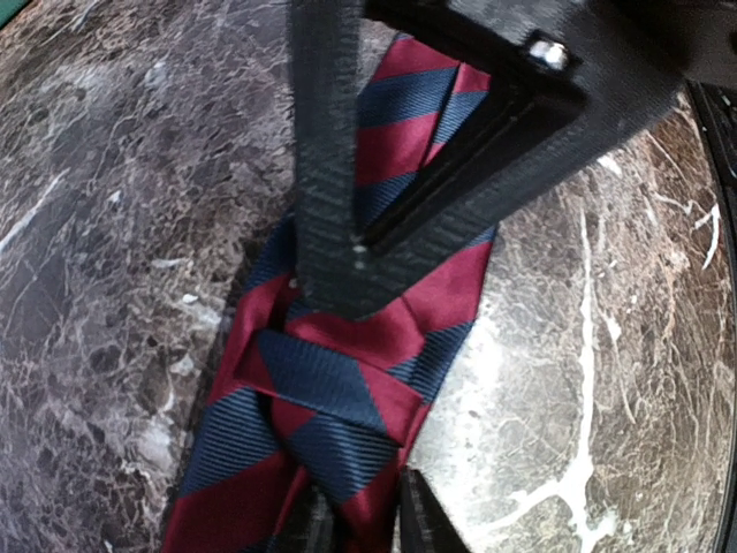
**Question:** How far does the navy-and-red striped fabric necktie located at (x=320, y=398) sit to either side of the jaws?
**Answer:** left 11 millimeters

